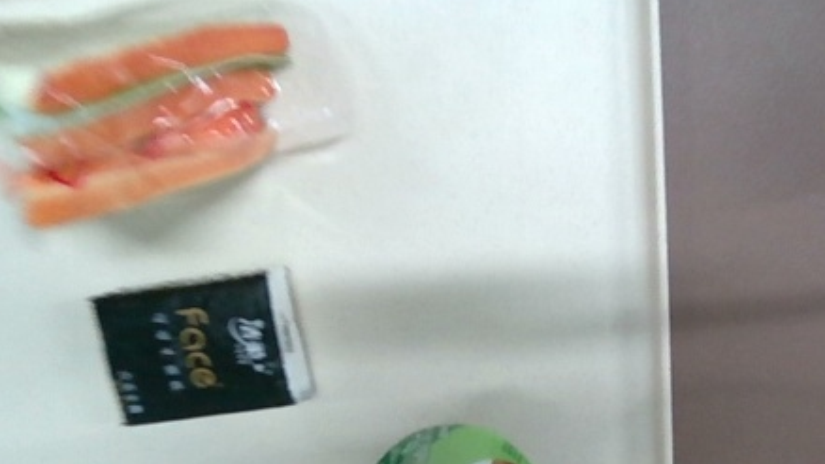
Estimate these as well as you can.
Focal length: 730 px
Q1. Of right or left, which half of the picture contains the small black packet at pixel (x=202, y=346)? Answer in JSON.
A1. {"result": "left"}

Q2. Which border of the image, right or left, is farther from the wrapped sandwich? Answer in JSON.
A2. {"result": "right"}

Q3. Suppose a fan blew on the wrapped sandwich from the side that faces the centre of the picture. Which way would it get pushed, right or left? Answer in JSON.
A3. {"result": "left"}

